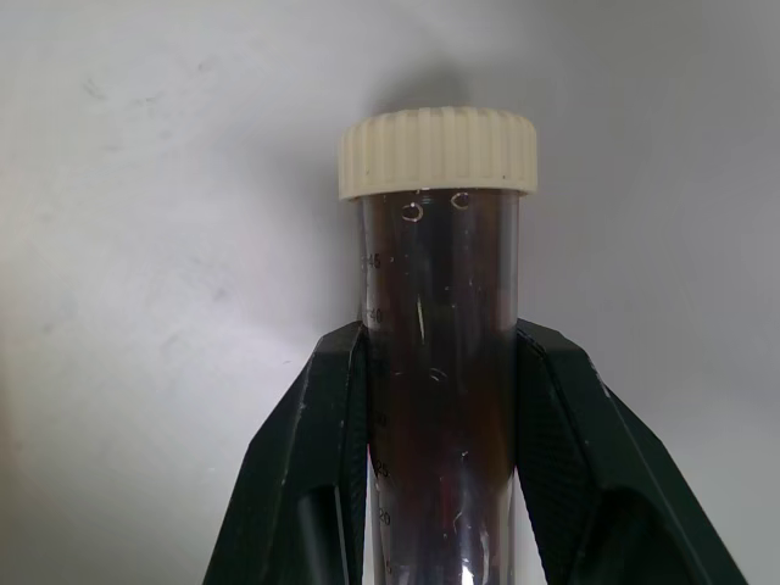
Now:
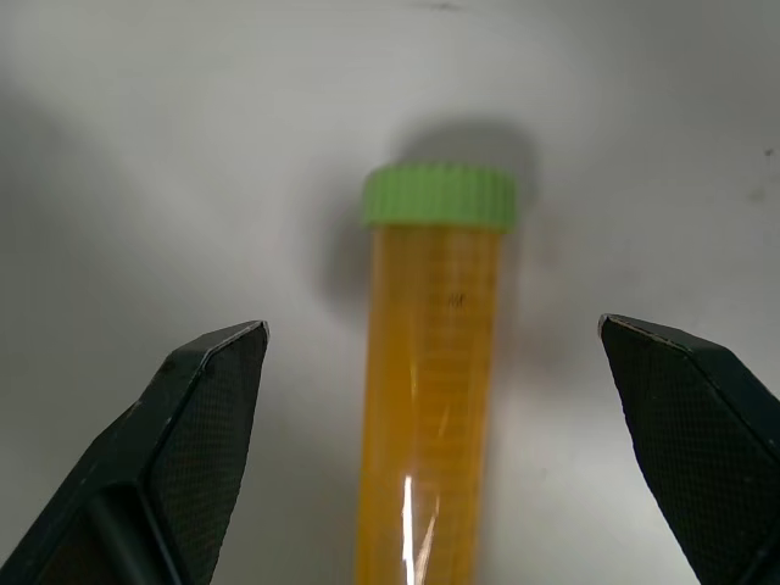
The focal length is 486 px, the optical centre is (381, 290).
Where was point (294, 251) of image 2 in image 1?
out of view
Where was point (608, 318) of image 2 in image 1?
on the gripper
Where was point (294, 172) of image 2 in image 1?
out of view
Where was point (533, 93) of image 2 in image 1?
out of view
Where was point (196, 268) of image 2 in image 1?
out of view
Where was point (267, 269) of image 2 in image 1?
out of view
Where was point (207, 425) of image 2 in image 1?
on the gripper
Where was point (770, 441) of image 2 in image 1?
on the gripper
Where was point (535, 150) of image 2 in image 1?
out of view
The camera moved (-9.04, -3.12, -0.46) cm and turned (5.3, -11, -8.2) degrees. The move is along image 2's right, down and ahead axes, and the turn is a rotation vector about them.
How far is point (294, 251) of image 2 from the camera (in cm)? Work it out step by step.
Same point in image 1: out of view, so can't triangulate
Estimated depth ≈ 13.1 cm
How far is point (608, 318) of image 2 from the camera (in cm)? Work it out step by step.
Same point in image 1: it moves with the camera, so can't triangulate
Estimated depth ≈ 9.7 cm
